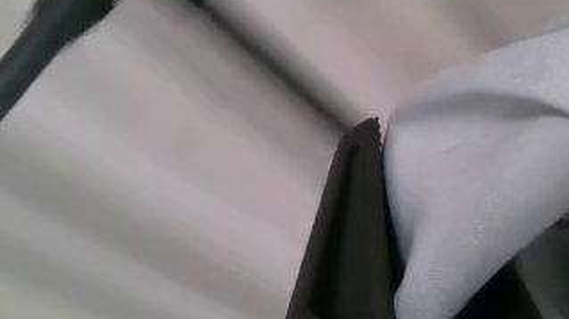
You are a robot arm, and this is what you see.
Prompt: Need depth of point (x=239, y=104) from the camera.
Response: Approx. 108.9cm.

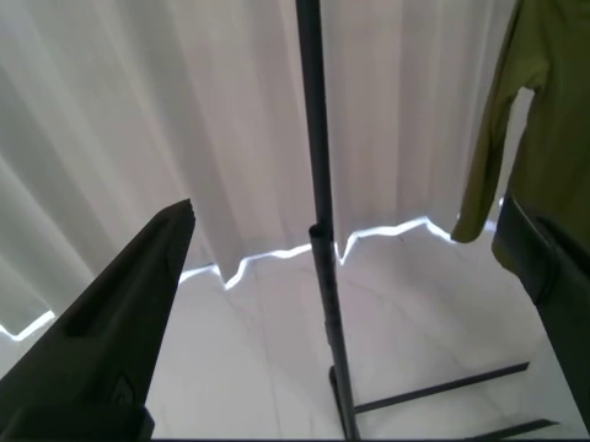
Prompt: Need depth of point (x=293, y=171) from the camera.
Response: Approx. 125.1cm.

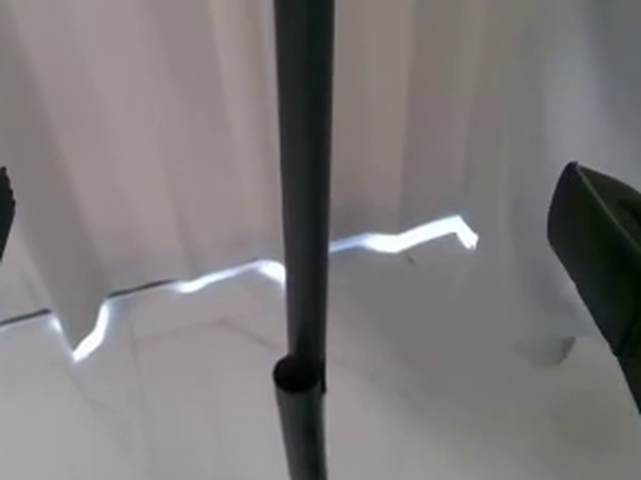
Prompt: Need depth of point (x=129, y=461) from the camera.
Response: Approx. 110.0cm.

